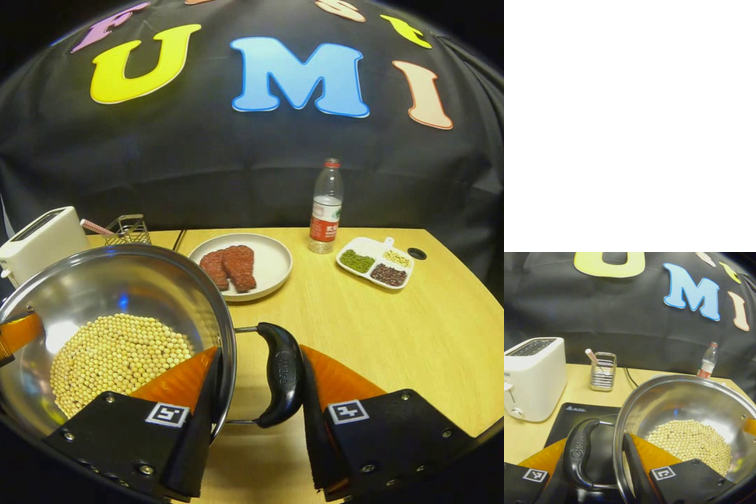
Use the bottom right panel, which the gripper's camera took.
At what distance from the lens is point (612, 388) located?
455 millimetres

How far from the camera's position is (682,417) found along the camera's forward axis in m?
0.240

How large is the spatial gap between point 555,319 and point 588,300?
6.59 inches

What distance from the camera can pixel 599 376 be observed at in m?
0.437

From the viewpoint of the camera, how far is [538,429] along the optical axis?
0.822 feet

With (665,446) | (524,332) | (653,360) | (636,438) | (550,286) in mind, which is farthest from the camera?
(653,360)

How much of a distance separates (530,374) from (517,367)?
0.030 meters

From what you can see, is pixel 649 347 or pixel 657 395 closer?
pixel 657 395

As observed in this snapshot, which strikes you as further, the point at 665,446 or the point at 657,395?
the point at 657,395

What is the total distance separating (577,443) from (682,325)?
0.677 meters

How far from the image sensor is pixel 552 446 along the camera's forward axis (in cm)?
9.6

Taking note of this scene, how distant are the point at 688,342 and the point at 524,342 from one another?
2.315 ft

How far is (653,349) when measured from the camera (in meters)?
0.618

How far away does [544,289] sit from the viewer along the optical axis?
348 millimetres

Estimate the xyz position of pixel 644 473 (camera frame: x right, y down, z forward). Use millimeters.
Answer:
(16, 73, 69)

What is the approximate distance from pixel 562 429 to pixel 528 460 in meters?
0.166

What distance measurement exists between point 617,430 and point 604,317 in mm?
511

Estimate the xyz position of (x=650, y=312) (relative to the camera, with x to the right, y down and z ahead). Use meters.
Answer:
(0.108, -0.322, 0.523)

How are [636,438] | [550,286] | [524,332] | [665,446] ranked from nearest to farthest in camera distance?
[636,438], [665,446], [550,286], [524,332]

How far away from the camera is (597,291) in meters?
0.425

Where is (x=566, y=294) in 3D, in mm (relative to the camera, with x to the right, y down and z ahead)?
(-228, -388, 397)

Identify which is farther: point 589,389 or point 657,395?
point 589,389

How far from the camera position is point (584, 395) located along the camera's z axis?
400mm
